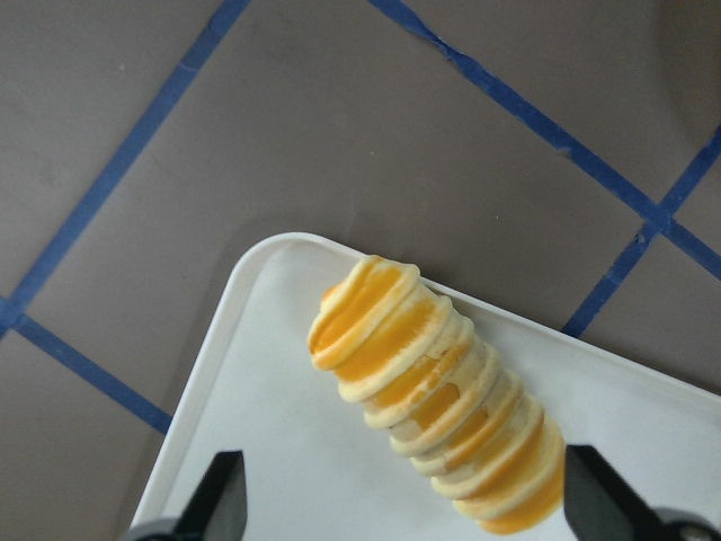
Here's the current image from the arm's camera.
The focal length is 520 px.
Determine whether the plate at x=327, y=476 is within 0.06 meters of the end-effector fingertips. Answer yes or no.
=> No
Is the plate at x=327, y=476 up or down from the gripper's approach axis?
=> Down
